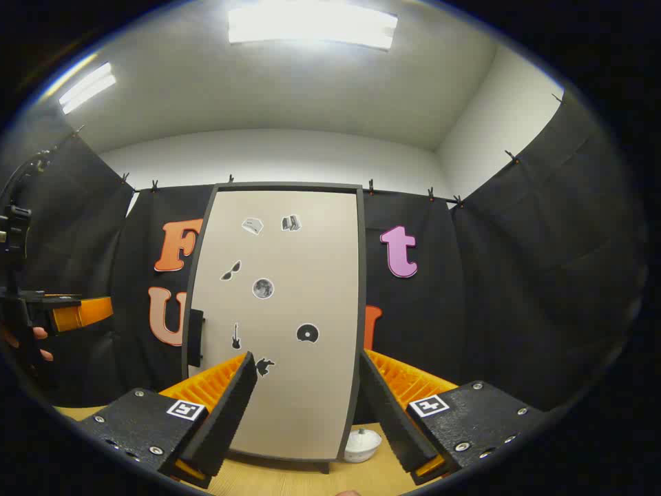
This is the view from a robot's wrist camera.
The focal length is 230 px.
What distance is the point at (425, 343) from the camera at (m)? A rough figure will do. roughly 0.8 m
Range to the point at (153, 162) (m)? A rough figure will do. roughly 1.6 m
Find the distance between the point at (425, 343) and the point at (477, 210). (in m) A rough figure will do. roughly 0.8 m
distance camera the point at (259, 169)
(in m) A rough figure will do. roughly 1.8 m
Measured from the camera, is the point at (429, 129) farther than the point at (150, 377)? yep
